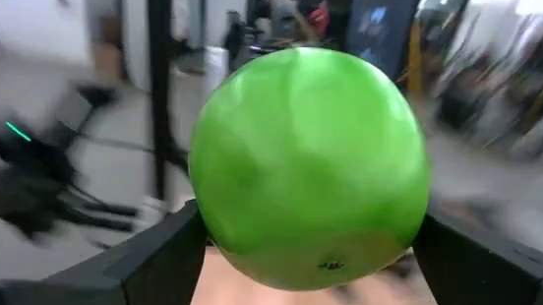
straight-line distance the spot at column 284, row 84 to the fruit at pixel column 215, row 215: 4 cm
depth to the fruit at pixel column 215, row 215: 9 cm
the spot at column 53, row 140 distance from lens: 63 cm
